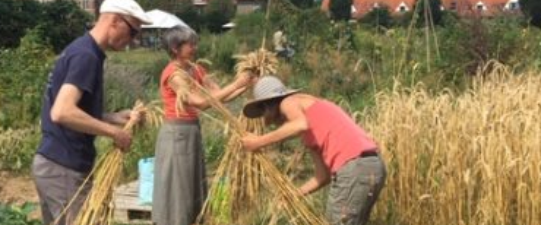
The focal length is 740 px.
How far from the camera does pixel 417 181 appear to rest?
378 centimetres

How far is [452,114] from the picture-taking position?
388 centimetres

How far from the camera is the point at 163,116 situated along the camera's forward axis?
4186 mm

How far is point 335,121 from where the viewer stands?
3.25 metres

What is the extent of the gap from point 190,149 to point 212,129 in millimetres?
2994

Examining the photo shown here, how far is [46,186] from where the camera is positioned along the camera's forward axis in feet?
10.1

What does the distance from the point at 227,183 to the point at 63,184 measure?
736 mm

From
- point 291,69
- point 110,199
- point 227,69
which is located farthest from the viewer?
point 227,69

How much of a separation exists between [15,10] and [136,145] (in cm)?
845

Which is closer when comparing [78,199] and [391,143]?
[78,199]

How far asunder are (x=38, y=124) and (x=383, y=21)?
39.3ft

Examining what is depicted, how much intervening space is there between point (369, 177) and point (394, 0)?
68.9 m

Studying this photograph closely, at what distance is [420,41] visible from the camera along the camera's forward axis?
364 inches

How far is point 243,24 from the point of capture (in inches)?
660

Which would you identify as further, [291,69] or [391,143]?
[291,69]

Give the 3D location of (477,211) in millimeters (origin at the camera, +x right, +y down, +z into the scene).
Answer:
(899, 430, 3305)

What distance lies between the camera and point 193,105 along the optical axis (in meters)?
3.42

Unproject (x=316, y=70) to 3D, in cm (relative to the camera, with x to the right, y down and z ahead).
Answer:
(60, -55, 975)

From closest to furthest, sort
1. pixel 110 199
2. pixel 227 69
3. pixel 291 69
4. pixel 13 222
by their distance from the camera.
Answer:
pixel 110 199, pixel 13 222, pixel 291 69, pixel 227 69

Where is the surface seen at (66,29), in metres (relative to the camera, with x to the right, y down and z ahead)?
(-4.53, -1.83, 16.13)

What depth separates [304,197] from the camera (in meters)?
3.25

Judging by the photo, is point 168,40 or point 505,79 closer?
point 168,40

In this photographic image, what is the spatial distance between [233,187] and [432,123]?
118 centimetres
